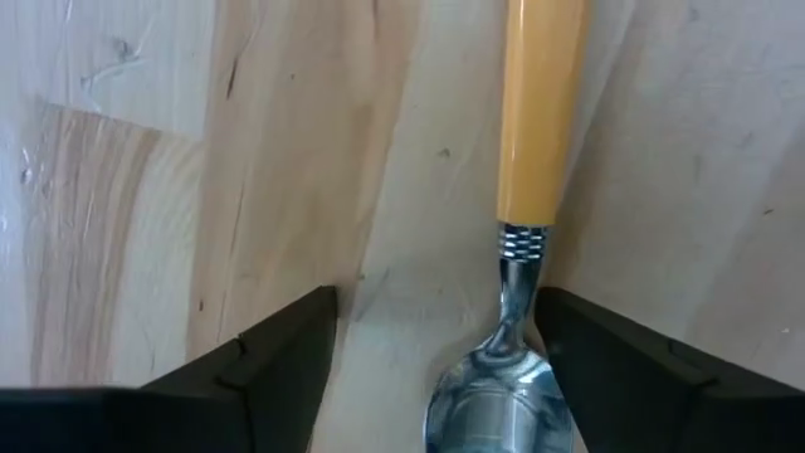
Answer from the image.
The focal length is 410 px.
If only the right half of the picture were kept, would the orange handle be cropped out?
Options: yes | no
no
Turn this picture through a half turn: is the orange handle then on the right or left of it?
Options: right | left
left
